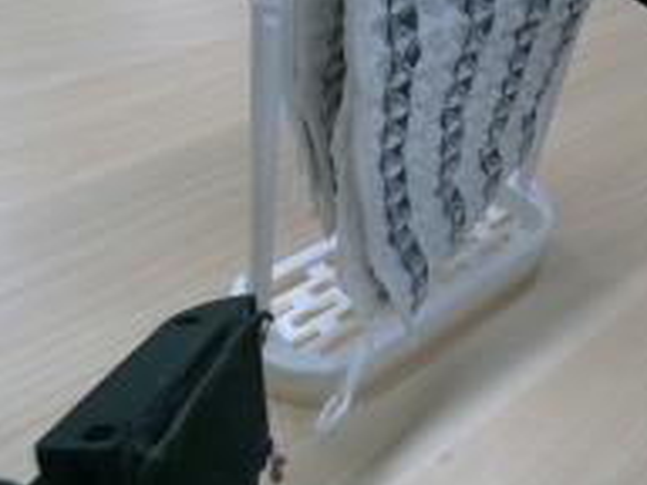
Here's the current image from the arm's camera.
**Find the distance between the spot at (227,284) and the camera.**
Roughly 0.334 m

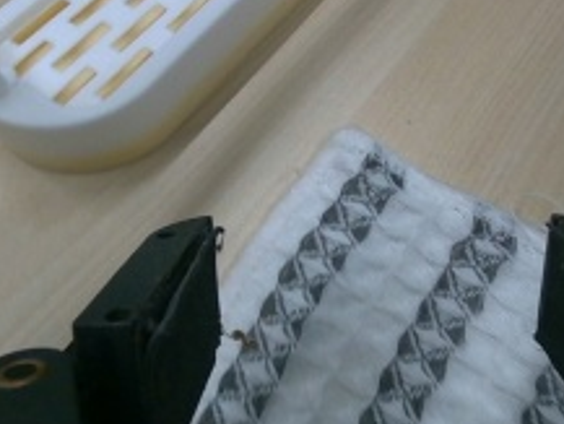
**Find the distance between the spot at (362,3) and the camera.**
Roughly 0.197 m

